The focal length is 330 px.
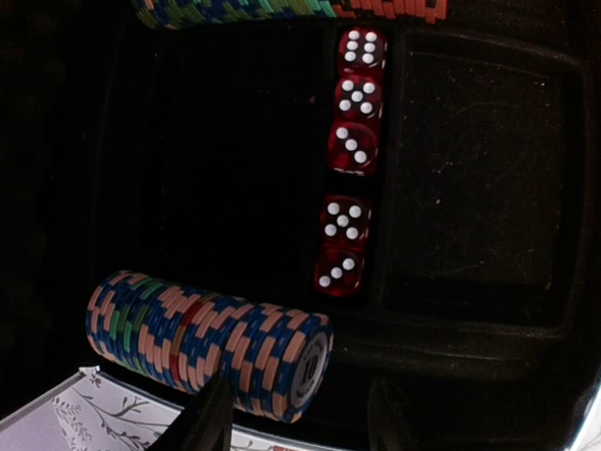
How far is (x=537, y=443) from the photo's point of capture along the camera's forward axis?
0.08 metres

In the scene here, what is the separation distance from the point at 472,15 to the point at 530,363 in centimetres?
14.0

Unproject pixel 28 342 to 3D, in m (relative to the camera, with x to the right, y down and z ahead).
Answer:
(-0.105, 0.046, 0.095)

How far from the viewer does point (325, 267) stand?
0.11 m

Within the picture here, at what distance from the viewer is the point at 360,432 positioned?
0.10 metres

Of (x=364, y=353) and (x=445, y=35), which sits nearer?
(x=445, y=35)

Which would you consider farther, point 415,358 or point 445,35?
point 415,358

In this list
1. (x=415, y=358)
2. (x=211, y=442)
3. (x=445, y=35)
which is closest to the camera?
(x=211, y=442)

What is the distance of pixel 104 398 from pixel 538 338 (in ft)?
0.75

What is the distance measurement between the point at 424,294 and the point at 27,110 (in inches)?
6.35

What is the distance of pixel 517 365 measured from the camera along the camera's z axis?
0.348 feet

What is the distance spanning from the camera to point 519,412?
90 millimetres

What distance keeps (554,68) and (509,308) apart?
0.09 metres

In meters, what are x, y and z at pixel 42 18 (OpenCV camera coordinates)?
(-0.096, -0.077, 0.082)

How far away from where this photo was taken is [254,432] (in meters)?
0.10

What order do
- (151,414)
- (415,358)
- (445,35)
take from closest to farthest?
(445,35)
(415,358)
(151,414)

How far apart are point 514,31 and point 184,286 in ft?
0.53

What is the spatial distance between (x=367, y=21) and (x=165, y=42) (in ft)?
0.27

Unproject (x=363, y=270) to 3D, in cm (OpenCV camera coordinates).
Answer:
(2.0, 1.4, 10.6)

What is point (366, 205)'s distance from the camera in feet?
0.34

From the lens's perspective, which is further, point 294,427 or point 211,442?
point 294,427

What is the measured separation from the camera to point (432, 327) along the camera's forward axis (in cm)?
10.2

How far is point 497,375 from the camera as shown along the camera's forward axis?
109mm
